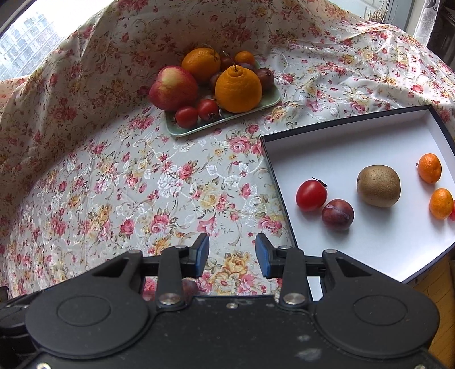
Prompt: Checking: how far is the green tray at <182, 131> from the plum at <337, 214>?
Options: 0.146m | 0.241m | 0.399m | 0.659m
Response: 0.241m

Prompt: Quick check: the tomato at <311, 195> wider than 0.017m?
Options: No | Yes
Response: Yes

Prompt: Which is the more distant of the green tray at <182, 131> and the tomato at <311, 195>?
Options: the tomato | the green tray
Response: the green tray

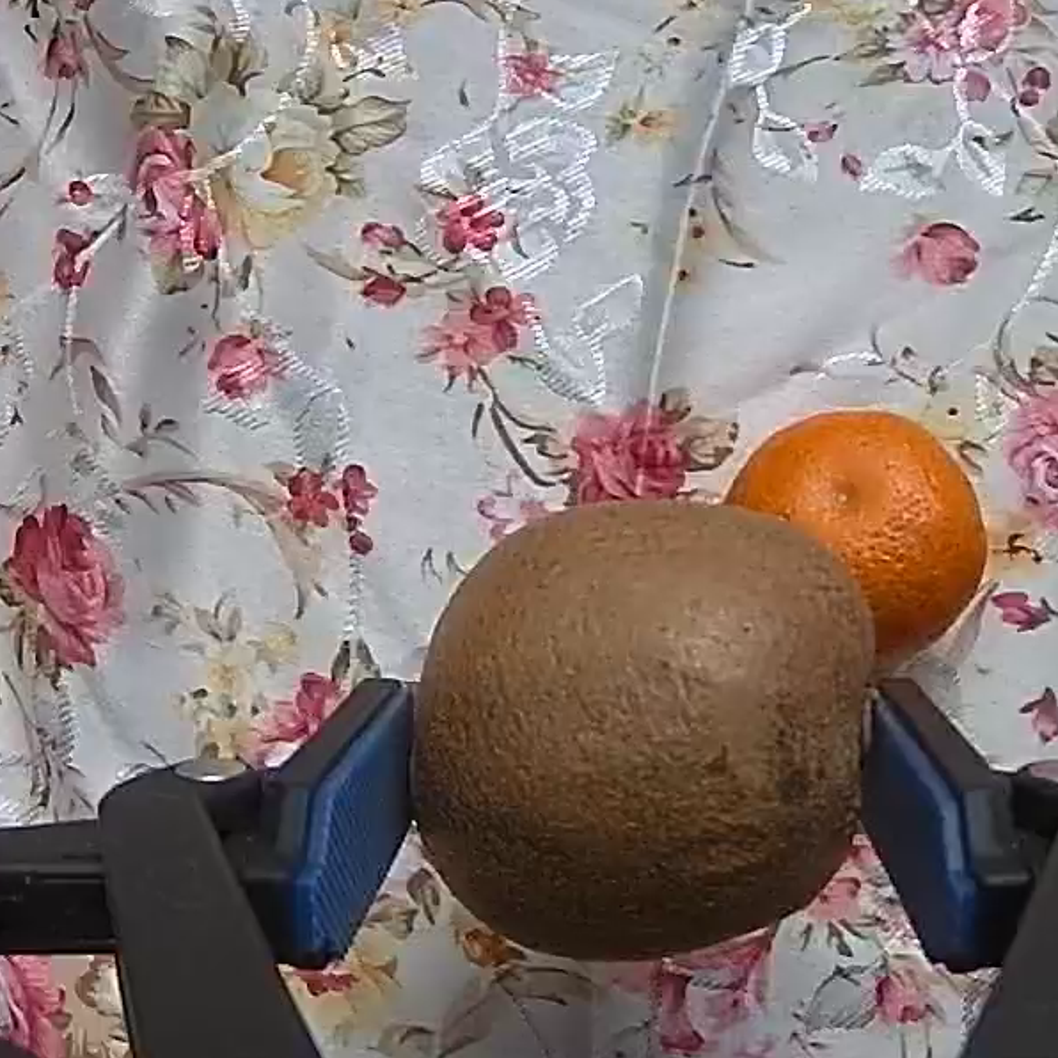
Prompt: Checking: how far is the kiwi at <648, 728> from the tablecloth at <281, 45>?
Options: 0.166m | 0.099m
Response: 0.166m

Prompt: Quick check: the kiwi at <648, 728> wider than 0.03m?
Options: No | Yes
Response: Yes

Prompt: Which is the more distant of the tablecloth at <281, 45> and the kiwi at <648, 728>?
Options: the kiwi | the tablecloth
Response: the tablecloth

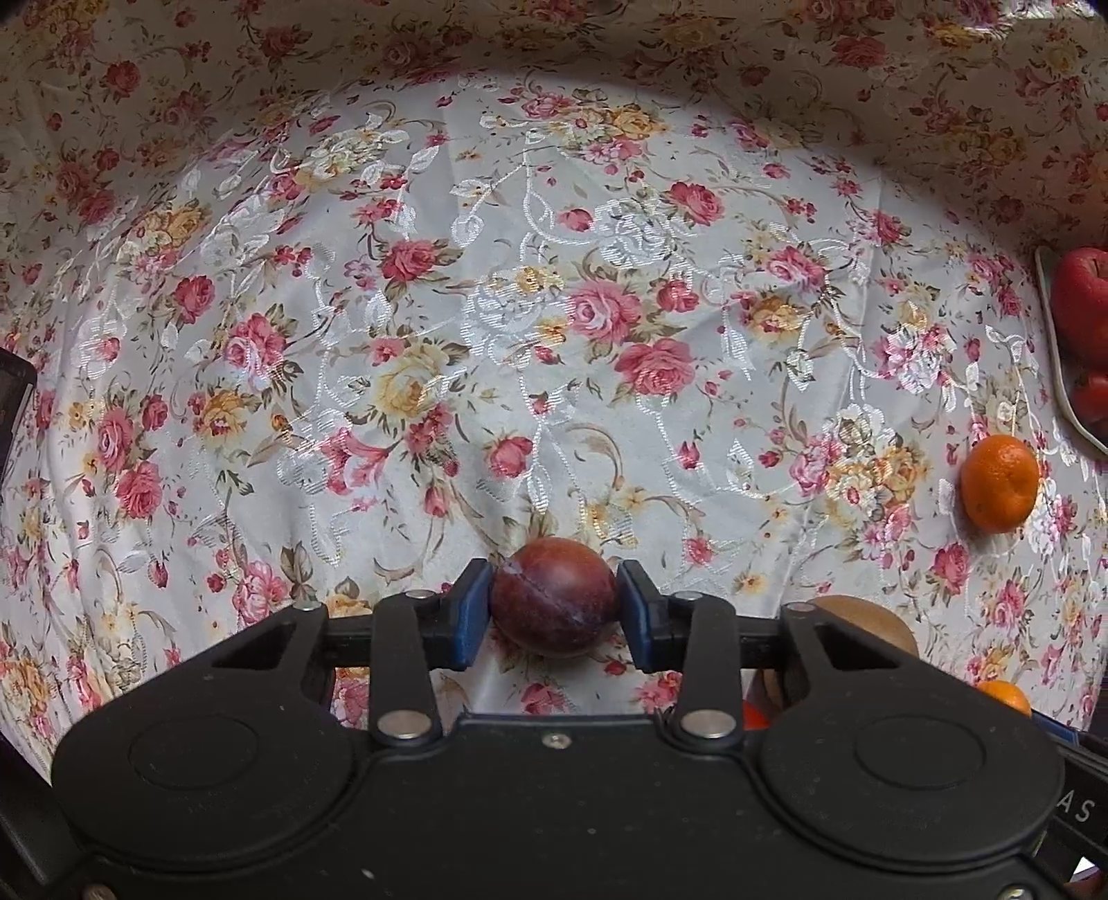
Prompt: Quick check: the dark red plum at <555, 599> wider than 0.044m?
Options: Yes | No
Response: No

